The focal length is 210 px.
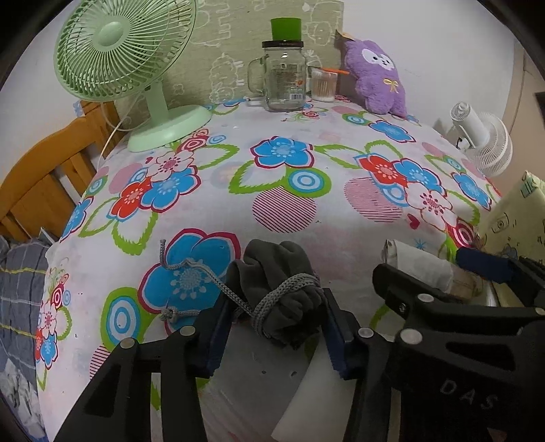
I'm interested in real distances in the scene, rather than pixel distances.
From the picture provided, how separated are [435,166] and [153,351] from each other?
1.168 ft

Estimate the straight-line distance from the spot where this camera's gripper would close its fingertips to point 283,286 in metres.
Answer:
0.04

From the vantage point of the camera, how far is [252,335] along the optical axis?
0.11 metres

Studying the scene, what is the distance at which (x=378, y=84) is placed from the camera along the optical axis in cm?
30.6

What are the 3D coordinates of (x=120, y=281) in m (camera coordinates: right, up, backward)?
(-0.127, -0.036, -0.135)

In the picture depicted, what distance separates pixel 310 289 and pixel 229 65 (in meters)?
0.48

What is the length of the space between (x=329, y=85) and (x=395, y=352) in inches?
18.65

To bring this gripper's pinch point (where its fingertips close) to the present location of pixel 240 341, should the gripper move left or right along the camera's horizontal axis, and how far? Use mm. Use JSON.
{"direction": "left", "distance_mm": 20}

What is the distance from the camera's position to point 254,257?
111 mm

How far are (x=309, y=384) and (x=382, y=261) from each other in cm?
9.8

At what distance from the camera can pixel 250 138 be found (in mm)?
261

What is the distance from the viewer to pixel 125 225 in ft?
0.57

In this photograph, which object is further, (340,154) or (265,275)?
(340,154)

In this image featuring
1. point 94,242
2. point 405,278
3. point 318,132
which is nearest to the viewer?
point 405,278

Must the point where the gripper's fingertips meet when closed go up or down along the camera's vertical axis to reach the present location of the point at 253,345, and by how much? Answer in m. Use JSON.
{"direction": "down", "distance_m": 0.028}

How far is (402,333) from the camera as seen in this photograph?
5.2 cm

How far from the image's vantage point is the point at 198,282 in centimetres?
13.6

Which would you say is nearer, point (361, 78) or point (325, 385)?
point (325, 385)

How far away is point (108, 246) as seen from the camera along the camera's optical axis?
0.16m

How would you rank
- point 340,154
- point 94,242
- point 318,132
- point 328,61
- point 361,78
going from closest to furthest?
1. point 94,242
2. point 340,154
3. point 318,132
4. point 361,78
5. point 328,61

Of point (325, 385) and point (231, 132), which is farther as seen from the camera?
point (231, 132)

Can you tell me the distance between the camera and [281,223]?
0.17m

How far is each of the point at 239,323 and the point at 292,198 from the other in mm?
114

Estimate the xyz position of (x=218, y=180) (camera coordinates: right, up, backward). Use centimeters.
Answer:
(-5.8, 5.9, -20.5)

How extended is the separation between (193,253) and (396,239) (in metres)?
0.16

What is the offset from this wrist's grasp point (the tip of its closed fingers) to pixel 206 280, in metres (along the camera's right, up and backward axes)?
(-0.046, 0.005, -0.006)

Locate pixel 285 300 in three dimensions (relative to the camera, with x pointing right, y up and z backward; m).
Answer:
(0.005, -0.028, -0.089)
